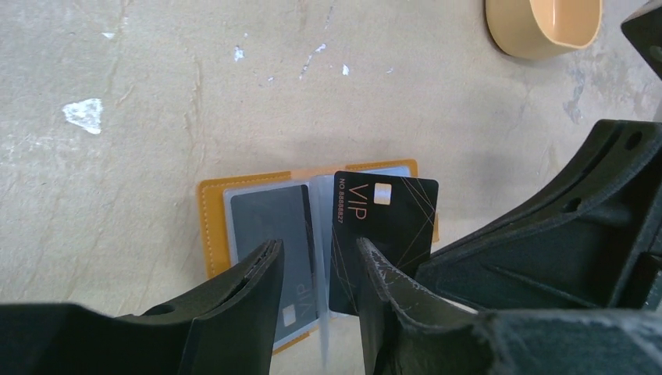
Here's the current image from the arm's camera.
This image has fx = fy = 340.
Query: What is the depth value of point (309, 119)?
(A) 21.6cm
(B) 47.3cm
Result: (A)
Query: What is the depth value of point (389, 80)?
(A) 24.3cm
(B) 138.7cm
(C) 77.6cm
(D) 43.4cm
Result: (A)
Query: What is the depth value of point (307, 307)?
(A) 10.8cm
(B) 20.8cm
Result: (B)
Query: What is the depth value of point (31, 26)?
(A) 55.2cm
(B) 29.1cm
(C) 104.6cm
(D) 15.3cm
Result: (D)
